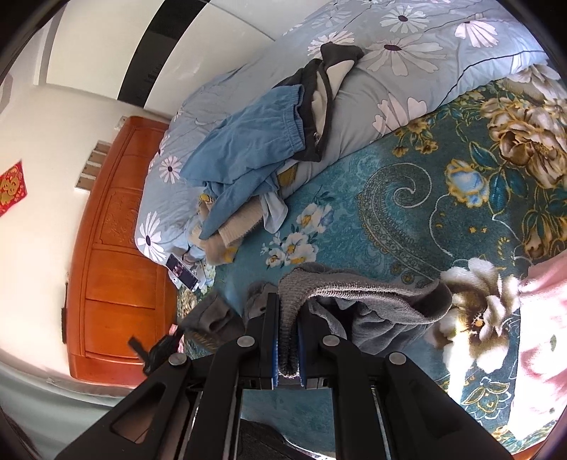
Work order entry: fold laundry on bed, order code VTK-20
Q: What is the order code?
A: VTK-20
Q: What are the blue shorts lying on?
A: The blue shorts are lying on the pile of clothes on the daisy-print quilt.
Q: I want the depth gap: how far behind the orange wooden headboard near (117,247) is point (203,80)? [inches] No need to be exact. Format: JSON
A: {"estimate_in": 12}
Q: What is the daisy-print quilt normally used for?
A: Keeping warm in bed
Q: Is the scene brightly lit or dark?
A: Brightly lit
